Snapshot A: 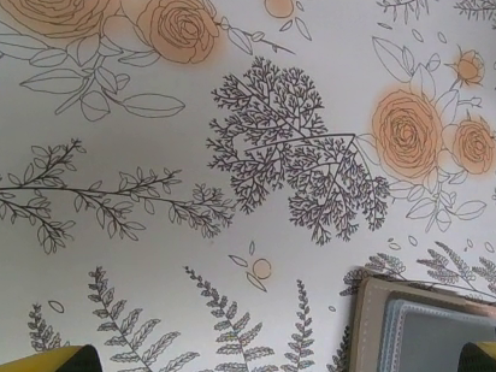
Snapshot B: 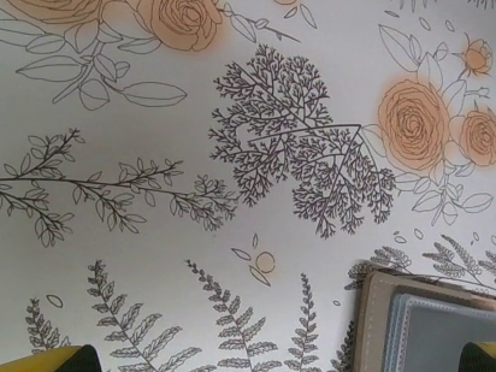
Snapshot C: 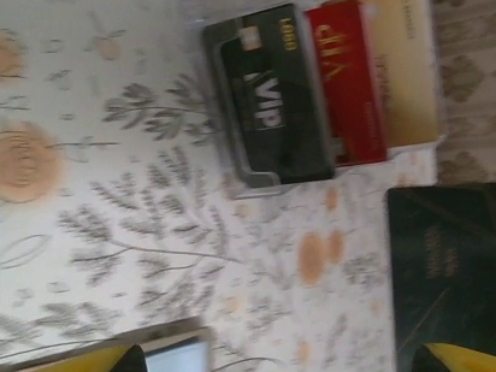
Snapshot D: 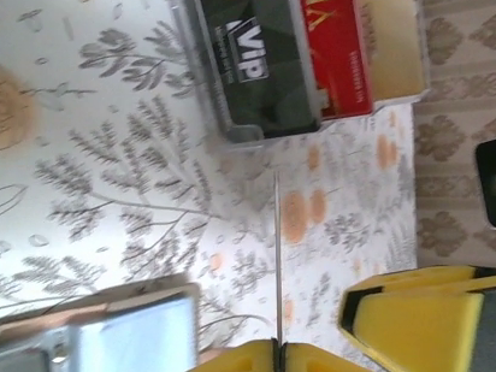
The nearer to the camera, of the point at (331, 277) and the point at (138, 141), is the point at (138, 141).
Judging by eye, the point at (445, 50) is 66 cm from the camera.
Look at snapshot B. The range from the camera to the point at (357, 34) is 19 cm.
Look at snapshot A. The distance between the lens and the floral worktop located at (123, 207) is 15 cm.
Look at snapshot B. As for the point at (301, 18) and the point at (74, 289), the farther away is the point at (301, 18).
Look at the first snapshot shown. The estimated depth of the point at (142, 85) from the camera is 16 cm.
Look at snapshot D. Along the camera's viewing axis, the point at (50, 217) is 18 cm out.
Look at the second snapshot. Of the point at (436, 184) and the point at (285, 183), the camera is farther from the point at (436, 184).
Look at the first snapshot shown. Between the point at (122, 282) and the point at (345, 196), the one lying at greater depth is the point at (345, 196).
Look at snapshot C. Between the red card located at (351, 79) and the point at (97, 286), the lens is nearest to the point at (97, 286).
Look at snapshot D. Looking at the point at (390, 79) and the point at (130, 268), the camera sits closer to the point at (130, 268).
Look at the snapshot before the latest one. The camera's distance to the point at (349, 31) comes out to 24 cm.
